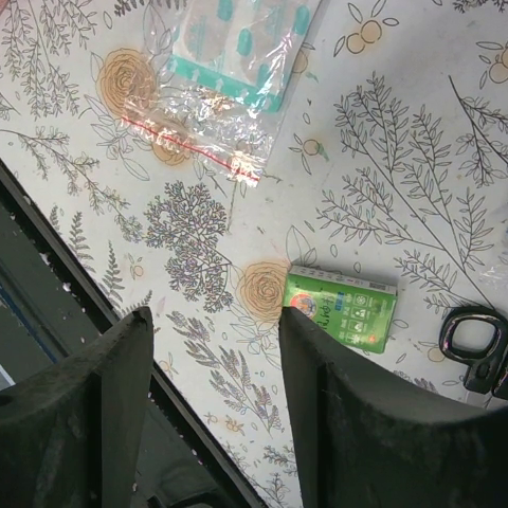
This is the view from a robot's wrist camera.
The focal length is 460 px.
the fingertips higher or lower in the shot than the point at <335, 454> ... higher
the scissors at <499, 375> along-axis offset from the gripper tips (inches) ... 1.0
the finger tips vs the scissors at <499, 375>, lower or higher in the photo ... higher
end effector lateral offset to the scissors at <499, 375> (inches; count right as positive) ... +5.8
